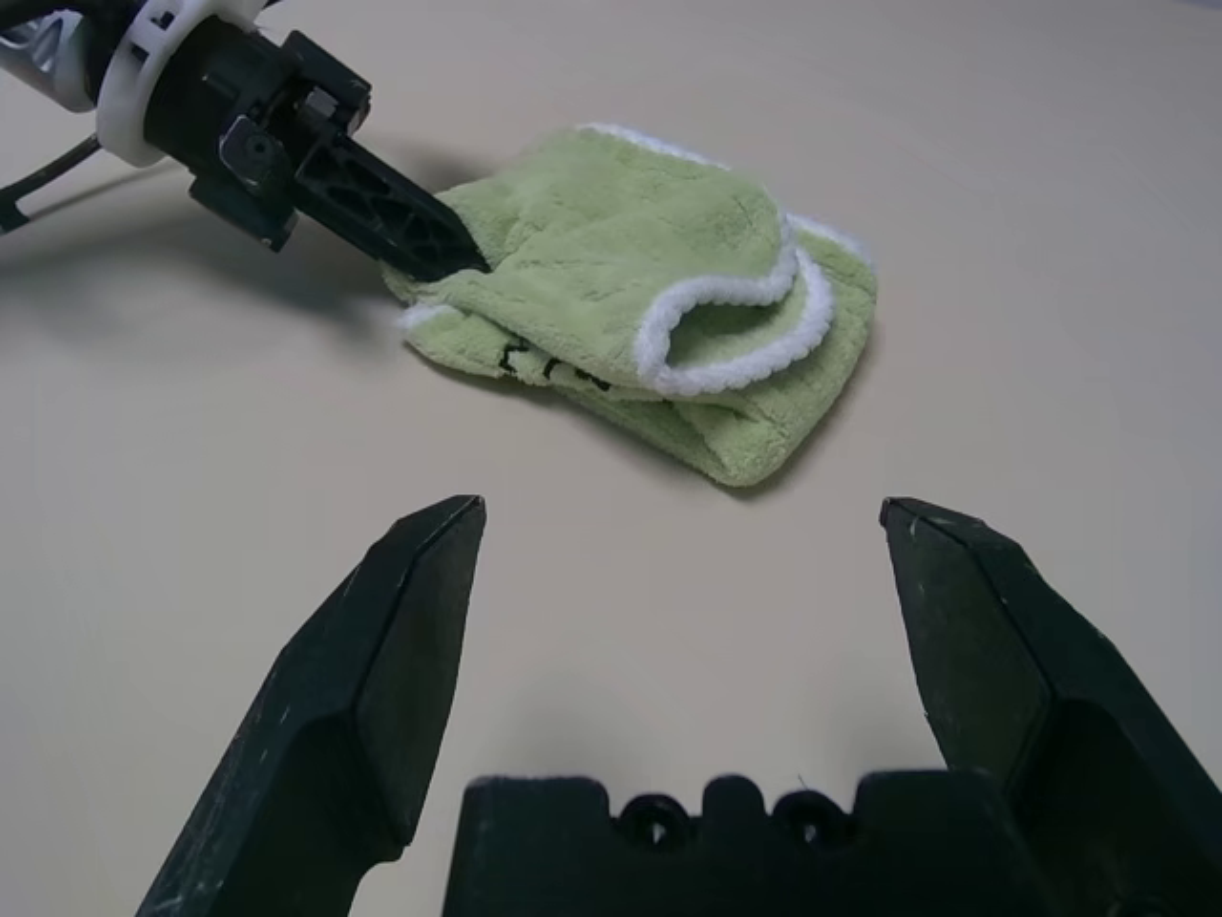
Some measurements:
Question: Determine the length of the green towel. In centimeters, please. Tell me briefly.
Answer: It's 15.1cm long.

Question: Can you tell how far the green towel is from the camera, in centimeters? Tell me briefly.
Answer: Its depth is about 22.8cm.

